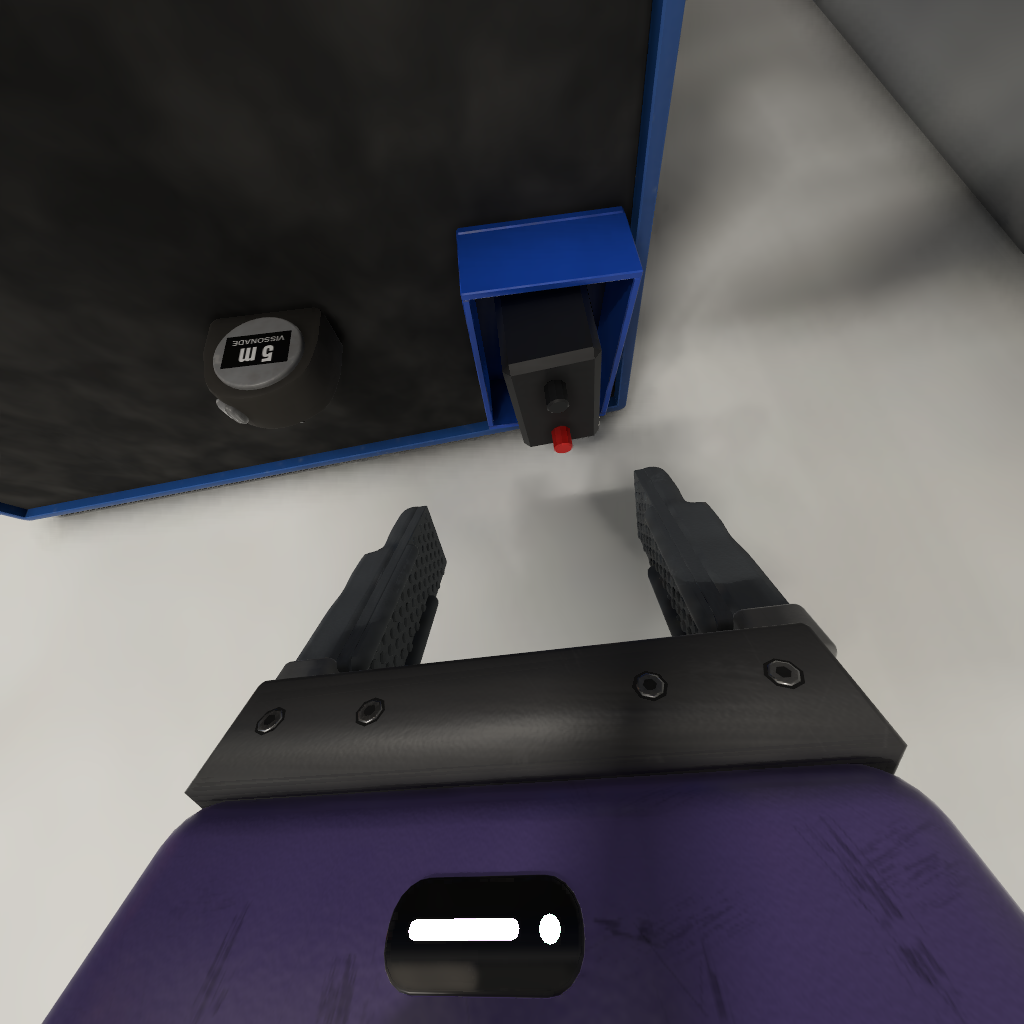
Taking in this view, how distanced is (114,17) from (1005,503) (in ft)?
1.86

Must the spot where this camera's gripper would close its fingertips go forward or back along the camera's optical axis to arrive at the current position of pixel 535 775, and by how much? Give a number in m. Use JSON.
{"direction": "back", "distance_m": 0.103}

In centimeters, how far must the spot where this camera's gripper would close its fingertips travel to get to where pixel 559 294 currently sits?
12.9

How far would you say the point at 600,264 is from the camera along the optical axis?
195 millimetres

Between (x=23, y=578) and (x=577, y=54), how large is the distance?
0.71 meters

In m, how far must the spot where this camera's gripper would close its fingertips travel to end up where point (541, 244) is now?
0.15

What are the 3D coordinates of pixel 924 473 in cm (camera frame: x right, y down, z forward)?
(33.5, -3.1, 32.1)

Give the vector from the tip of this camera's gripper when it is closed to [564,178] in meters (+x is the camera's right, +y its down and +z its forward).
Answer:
(0.018, -0.168, 0.042)

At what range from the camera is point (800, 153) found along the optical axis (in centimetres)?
46.6

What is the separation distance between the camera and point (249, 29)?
142 millimetres

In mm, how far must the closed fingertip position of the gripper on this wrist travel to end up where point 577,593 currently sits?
202

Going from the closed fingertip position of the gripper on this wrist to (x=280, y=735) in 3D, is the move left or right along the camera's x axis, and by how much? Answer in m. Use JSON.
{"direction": "left", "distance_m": 0.045}

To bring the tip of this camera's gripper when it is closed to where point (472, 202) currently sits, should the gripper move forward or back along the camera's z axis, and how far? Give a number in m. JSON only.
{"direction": "forward", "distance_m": 0.048}

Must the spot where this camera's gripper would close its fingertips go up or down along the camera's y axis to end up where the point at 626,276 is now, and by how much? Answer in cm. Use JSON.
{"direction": "up", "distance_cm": 11.8}

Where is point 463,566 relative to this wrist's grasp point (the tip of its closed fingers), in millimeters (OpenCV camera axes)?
(-53, 47, 211)

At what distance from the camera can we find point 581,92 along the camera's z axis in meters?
0.17

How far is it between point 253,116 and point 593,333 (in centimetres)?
16.9

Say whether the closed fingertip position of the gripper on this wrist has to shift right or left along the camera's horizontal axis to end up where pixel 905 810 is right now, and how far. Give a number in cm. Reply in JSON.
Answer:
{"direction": "right", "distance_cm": 3.0}

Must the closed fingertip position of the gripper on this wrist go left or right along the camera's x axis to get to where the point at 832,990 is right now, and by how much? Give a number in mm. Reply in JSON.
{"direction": "right", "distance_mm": 17}

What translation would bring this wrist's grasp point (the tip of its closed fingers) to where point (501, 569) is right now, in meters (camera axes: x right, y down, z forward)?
(-0.018, 0.049, 0.204)
